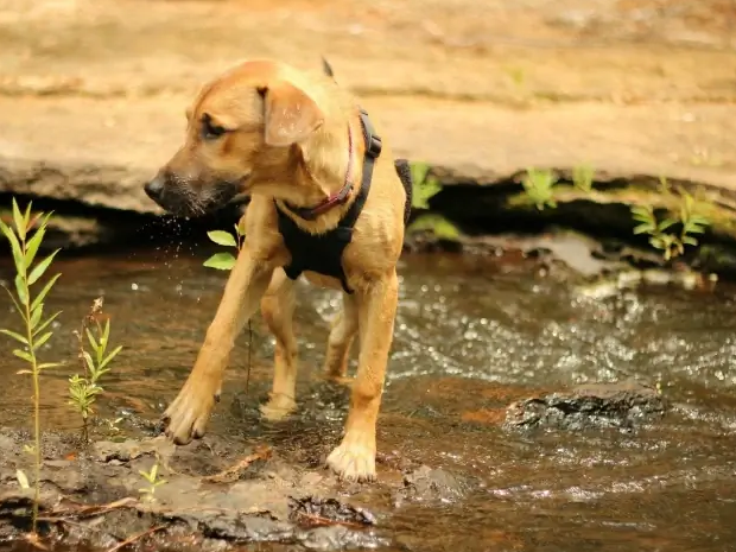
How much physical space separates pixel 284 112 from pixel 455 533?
150cm

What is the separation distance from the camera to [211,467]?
390cm

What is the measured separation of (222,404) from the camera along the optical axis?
4.73 meters

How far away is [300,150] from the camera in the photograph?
147 inches

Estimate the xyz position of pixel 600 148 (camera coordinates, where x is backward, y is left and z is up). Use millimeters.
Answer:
(-7489, -1560, 854)

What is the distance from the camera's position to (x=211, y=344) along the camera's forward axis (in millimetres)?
4050

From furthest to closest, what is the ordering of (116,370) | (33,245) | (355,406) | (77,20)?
(77,20), (116,370), (355,406), (33,245)

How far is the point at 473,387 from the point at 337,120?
5.83 feet

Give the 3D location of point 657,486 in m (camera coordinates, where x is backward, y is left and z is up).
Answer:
(-4.18, -1.08, -0.79)

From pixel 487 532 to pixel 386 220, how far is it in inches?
44.9

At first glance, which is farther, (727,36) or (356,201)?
(727,36)

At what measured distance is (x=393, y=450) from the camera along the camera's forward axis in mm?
4350

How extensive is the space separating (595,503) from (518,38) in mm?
7158

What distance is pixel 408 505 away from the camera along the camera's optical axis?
152 inches

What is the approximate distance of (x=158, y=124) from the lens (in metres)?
7.49

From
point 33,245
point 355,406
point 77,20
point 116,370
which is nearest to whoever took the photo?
point 33,245

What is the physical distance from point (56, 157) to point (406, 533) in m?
3.80

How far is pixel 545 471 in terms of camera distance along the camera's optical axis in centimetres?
427

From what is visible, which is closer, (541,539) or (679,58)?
(541,539)

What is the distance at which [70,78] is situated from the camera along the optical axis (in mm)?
8283

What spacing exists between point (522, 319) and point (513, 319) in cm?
5

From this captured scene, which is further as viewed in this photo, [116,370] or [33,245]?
[116,370]

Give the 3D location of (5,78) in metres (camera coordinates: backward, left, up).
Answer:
(-8.22, 2.71, 1.47)
